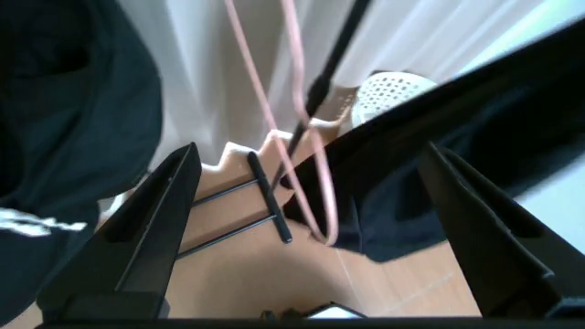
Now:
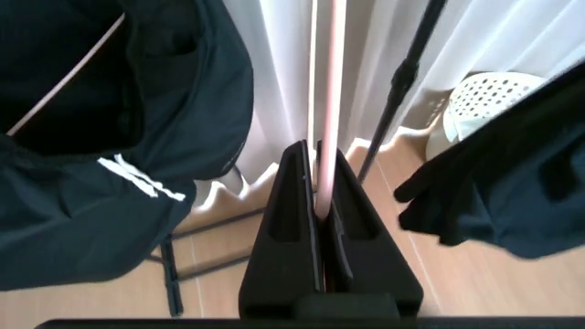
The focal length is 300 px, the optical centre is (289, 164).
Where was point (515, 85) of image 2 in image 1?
[408, 84]
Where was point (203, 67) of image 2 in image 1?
[99, 76]
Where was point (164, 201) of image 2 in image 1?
[57, 235]
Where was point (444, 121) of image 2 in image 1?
[352, 113]
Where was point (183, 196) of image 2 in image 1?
[82, 225]
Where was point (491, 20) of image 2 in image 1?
[389, 30]
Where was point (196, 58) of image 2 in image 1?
[89, 74]
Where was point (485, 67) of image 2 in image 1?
[386, 67]
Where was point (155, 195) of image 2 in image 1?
[45, 232]
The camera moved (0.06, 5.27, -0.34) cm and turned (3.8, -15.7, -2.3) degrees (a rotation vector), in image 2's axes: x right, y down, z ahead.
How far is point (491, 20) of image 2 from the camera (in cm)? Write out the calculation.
Match in image 1: (389, 30)
Lens distortion: small
Corrected for the turn = (389, 30) rotated by (-3.8, 15.7, 2.3) degrees = (494, 42)
Shift in y = 42 - 20 = 22 px
Pixels from centre = 42 - 164 = -122 px
Depth = (focal length * move down - pixels from centre * move ahead) / shift = (300 * 5.27 - (-122) * (-0.34)) / 22 = (1581 - 41.48) / 22 = 1539.52 / 22 = 70.0 cm
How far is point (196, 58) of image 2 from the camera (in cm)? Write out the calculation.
Match in image 1: (89, 74)
Lens distortion: small
Corrected for the turn = (89, 74) rotated by (-3.8, 15.7, 2.3) degrees = (196, 100)
Shift in y = 100 - 58 = 42 px
Pixels from centre = 100 - 164 = -64 px
Depth = (focal length * move down - pixels from centre * move ahead) / shift = (300 * 5.27 - (-64) * (-0.34)) / 42 = (1581 - 21.76) / 42 = 1559.24 / 42 = 37.1 cm
